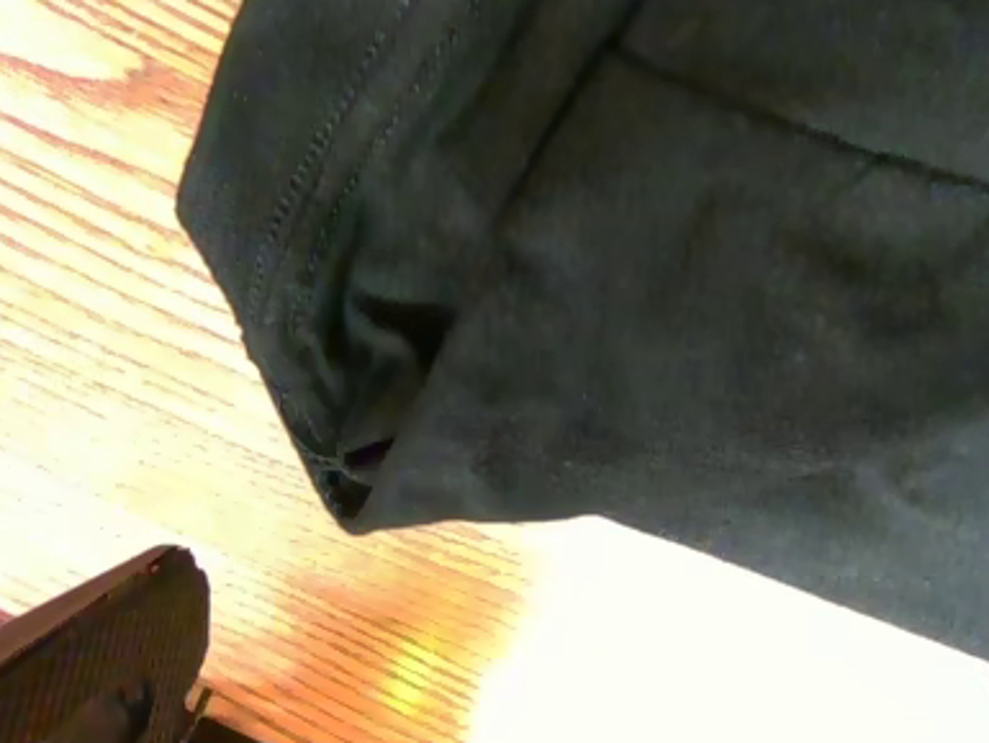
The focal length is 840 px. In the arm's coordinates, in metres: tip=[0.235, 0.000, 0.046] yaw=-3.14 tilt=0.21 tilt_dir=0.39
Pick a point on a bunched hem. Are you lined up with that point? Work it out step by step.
Bunched hem: pixel (360, 389)
Going straight down, the gripper lands at: (667, 335)
Error right in the image: about -0.058 m
Error up in the image: about -0.019 m
Image right, in the arm's axes = (cos(yaw), sin(yaw)) = (cos(-3.14), sin(-3.14)) = (-1.000, -0.002)
Image up, in the arm's axes = (-sin(yaw), cos(yaw)) = (0.002, -1.000)
Move = error right * image right + error up * image up = -0.058 * (-1.000, -0.002) + (-0.019) * (0.002, -1.000) = (0.058, 0.019) m
Goal = tip + move = (0.235, 0.000) + (0.058, 0.019) = (0.293, 0.019) m
Distance to move = sqrt(0.058^2 + 0.019^2) = 0.061 m
Lined up (within 0.02 m)? 0.061 >= 0.02, so no
